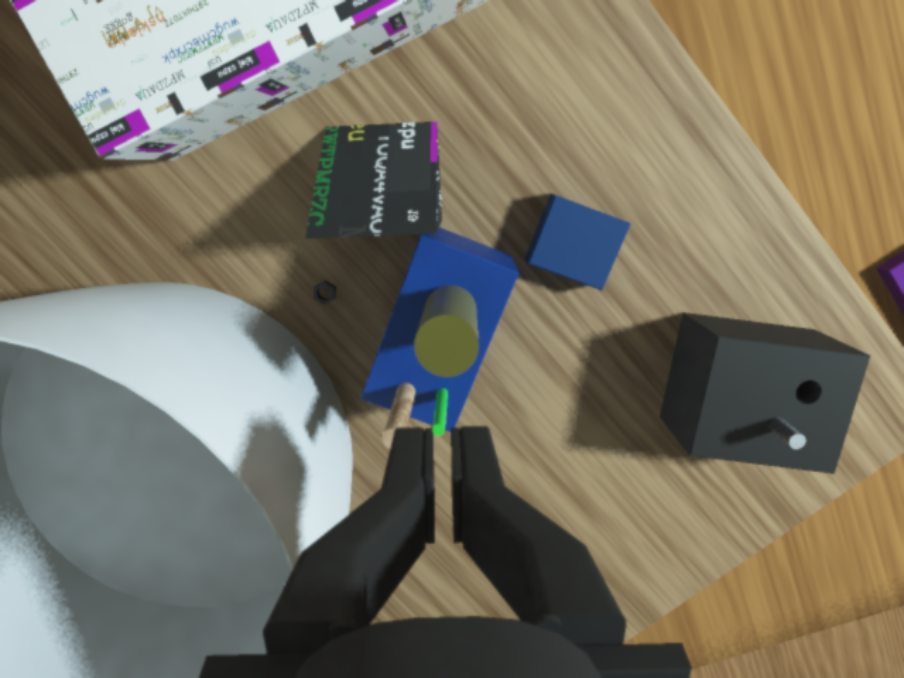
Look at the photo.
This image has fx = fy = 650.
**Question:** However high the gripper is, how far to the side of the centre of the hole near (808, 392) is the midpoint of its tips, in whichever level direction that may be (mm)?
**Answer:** about 150 mm

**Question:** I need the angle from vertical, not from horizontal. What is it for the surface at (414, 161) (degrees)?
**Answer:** about 37 deg

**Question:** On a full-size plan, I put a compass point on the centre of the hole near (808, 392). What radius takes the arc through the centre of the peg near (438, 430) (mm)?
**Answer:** about 152 mm

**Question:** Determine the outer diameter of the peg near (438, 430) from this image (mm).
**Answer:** about 4 mm

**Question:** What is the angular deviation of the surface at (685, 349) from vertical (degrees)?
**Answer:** about 0 deg

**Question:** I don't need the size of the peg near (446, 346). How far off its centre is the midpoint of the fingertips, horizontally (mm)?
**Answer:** about 22 mm

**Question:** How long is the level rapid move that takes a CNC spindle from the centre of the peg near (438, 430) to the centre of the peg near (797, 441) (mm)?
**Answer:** about 142 mm

